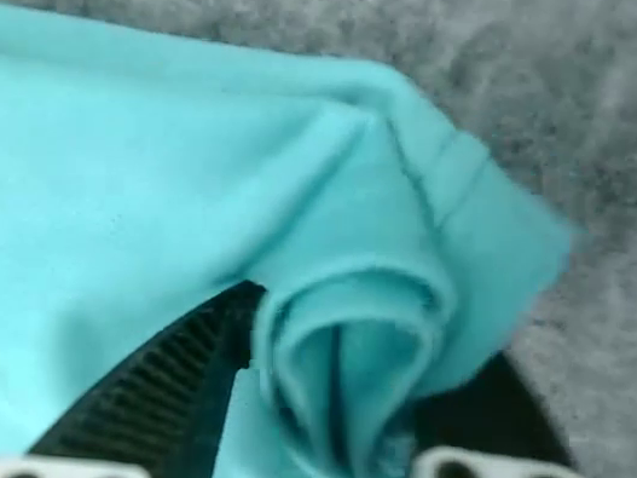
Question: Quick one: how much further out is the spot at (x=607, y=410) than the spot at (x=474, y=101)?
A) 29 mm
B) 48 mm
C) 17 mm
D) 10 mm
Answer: B) 48 mm

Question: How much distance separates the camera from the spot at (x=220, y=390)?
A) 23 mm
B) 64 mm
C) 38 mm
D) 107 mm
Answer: D) 107 mm

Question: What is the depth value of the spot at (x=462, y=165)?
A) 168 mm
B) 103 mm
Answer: B) 103 mm

